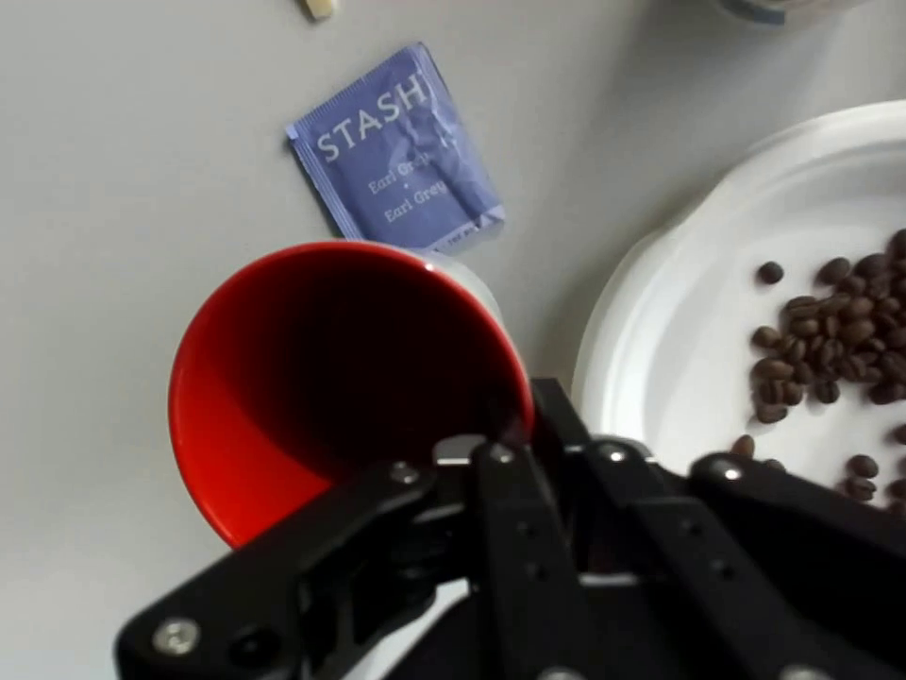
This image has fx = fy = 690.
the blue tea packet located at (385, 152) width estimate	6.2 centimetres.
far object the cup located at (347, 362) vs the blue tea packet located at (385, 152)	The blue tea packet.
